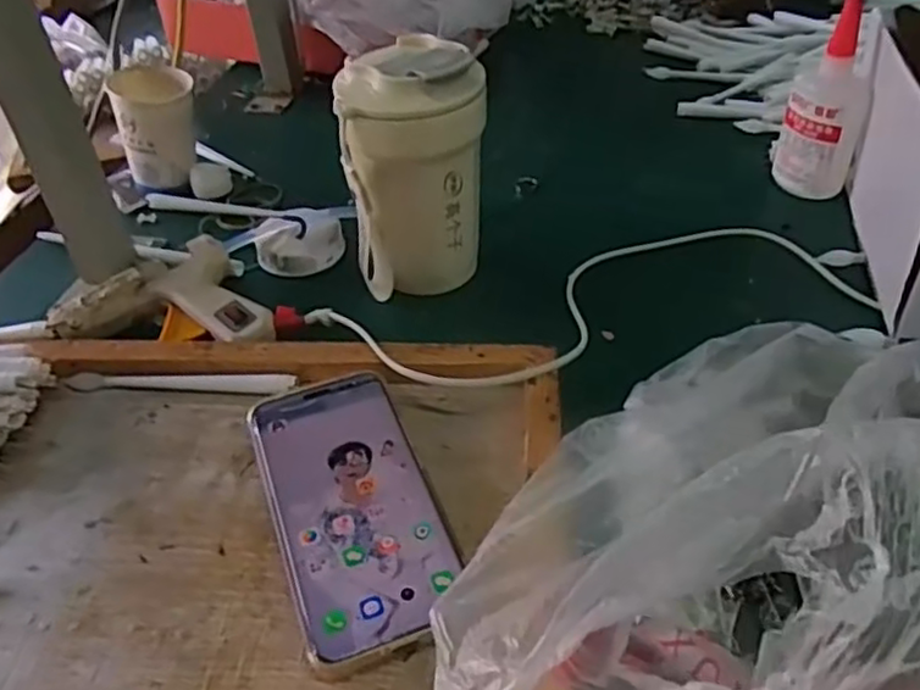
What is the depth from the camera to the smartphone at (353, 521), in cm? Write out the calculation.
Opposite edges: (322, 382), (392, 652)
True size across the view ≈ 14.0 cm
Size in the image = √((392 − 322)² + (652 − 382)²) = 279 px
Focal length ≈ 780 px
Depth = focal length × true size ÷ size in the image = 780 × 14.0 ÷ 279 = 39.1 cm
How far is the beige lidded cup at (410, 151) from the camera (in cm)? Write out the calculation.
Opposite edges: (413, 33), (413, 295)
True size across the view ≈ 16.9 cm
Size in the image = 295 − 33 = 262 px
Depth = focal length × true size ÷ size in the image = 780 × 16.9 ÷ 262 = 50.3 cm
